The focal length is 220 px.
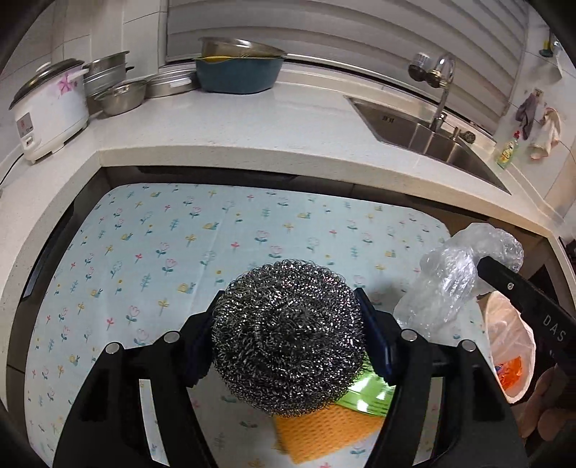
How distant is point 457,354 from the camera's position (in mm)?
58

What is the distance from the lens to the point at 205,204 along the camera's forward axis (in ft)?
1.05

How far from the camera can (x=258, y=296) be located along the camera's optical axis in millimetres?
94

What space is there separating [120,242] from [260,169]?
9.65 inches

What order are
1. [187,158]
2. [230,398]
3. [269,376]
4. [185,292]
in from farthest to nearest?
[187,158]
[185,292]
[230,398]
[269,376]

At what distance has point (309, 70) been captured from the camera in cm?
66.2

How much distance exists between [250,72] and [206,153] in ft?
1.11

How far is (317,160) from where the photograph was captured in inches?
12.82

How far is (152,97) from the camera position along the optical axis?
1.638 feet

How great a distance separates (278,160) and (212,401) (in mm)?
324

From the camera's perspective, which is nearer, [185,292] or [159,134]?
[185,292]

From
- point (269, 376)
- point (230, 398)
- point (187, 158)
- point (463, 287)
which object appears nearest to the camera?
point (269, 376)

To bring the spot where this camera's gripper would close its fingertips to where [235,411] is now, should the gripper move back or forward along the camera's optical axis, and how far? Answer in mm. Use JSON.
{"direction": "forward", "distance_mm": 20}

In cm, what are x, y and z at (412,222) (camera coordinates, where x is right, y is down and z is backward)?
(22.1, -2.0, -35.2)

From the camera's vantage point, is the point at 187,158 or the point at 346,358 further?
the point at 187,158

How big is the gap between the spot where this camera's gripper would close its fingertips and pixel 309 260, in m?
0.15

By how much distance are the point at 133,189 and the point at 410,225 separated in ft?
1.67

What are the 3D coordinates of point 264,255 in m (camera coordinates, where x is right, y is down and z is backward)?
(-0.030, 0.026, -0.273)

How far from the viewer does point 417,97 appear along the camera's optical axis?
69.8cm

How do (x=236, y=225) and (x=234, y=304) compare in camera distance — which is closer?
(x=234, y=304)

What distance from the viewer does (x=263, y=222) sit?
310 mm

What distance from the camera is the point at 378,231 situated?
12.74 inches

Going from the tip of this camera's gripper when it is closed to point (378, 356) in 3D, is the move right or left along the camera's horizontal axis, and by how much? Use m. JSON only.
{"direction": "right", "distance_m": 0.036}

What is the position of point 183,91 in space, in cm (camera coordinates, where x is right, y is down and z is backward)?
(-32.0, -43.5, -52.0)

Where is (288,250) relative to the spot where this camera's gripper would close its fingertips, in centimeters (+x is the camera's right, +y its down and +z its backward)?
(0.0, -1.4, -15.1)

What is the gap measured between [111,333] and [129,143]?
1.054 ft

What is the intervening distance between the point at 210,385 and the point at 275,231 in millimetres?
208
